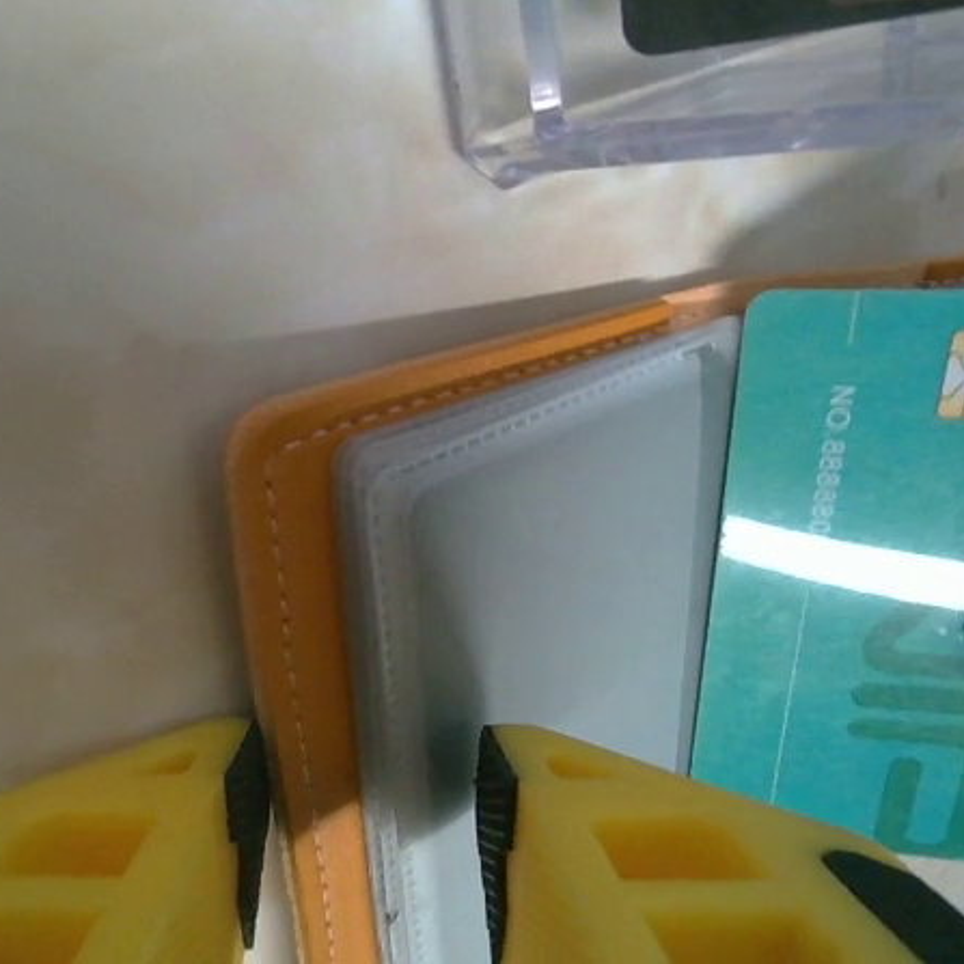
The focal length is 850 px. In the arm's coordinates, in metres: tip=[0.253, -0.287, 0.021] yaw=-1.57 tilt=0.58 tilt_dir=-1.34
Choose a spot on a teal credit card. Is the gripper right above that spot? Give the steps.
Teal credit card: at (902, 458)
Spot straight below the gripper: (374, 763)
Gap right in the image ≈ 0.068 m
Gap up in the image ≈ 0.029 m
Image right, in the arm's axes = (cos(yaw), sin(yaw)) = (cos(-1.57), sin(-1.57)) = (0.001, -1.000)
Image up, in the arm's axes = (-sin(yaw), cos(yaw)) = (1.000, 0.001)
Move = gap right · image right + gap up · image up = 0.068 · (0.001, -1.000) + 0.029 · (1.000, 0.001) = (0.029, -0.068) m
Target = tip + move = (0.253, -0.287) + (0.029, -0.068) = (0.282, -0.355) m
Distance to move = √(0.029² + (-0.068)²) = 0.074 m
Lined up (within 0.02 m)? 0.074 ≥ 0.02, so no
